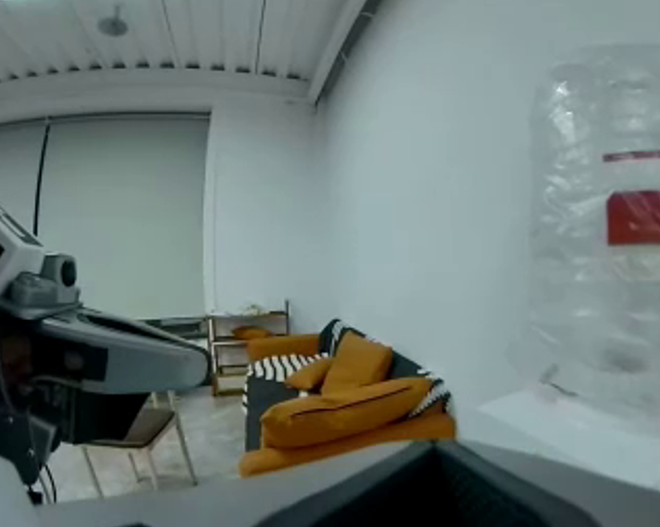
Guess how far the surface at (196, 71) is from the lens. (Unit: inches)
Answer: Depth: 114.7 inches.
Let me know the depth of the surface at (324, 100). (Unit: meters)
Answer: That's 3.077 meters.
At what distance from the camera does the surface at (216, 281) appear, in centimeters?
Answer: 290.0 centimeters.
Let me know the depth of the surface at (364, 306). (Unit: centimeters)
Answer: Roughly 174.0 centimeters from the viewpoint.
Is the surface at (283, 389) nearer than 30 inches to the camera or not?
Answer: No
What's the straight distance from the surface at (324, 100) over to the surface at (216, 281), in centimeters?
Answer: ~199.3 centimeters
